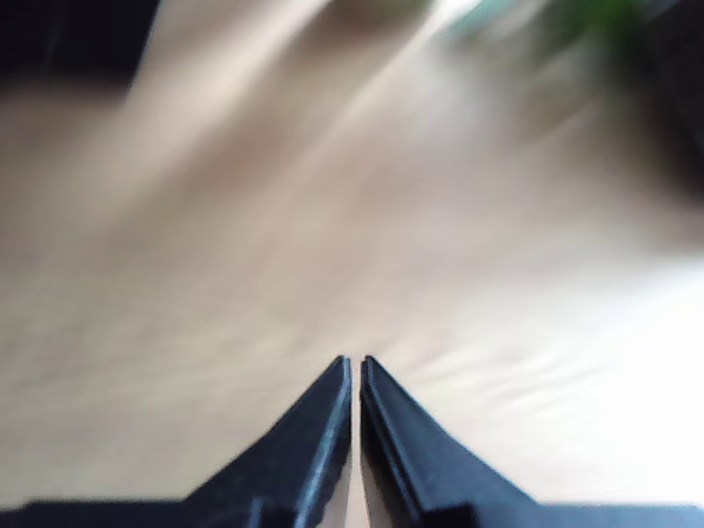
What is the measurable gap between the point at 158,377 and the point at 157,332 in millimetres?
22

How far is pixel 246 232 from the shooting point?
32.3 centimetres

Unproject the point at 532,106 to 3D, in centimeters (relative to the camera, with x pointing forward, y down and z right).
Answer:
(35.9, -9.0, 10.3)

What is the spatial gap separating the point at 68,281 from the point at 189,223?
0.07m

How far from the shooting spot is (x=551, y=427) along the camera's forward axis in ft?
0.91

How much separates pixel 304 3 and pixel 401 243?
7.20 inches

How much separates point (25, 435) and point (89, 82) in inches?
8.05

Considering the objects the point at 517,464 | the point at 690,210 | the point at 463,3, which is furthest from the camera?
the point at 463,3

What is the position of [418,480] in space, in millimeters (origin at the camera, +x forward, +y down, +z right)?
(84, 28, 9)

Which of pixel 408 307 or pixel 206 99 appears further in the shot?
pixel 206 99

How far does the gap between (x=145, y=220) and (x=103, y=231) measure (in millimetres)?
22

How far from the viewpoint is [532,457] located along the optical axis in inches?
10.74

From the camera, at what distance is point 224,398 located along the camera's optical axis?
285 mm

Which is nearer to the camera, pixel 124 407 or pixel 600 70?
pixel 124 407

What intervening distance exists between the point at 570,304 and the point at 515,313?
27 millimetres

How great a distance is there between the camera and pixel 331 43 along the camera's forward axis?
1.252 feet

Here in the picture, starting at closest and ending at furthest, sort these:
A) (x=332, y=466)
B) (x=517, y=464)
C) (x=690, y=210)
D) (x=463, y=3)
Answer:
(x=332, y=466) < (x=517, y=464) < (x=690, y=210) < (x=463, y=3)

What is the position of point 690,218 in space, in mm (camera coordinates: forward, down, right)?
(324, -23, 173)

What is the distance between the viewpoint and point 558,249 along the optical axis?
1.041 ft

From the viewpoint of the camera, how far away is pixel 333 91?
1.198ft

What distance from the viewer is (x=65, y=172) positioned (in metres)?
0.34

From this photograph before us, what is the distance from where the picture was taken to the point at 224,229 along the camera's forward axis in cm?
32.4

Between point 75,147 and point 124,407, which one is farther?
point 75,147
